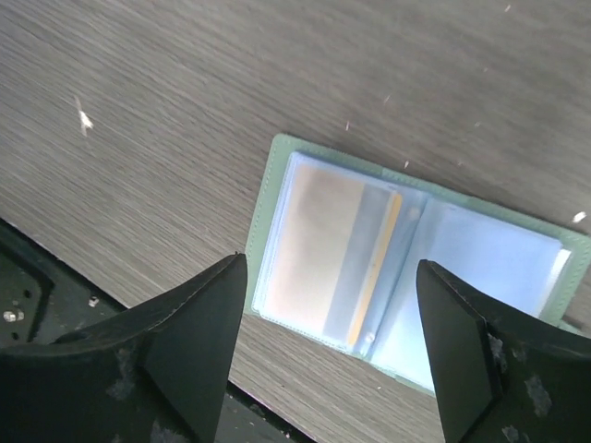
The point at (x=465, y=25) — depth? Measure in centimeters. 16.8 cm
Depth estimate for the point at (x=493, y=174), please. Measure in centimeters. 17.5 cm
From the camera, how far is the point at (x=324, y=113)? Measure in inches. 7.9 in
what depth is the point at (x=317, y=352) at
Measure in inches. 9.0 in
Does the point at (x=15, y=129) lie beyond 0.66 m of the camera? no
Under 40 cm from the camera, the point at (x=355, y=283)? yes
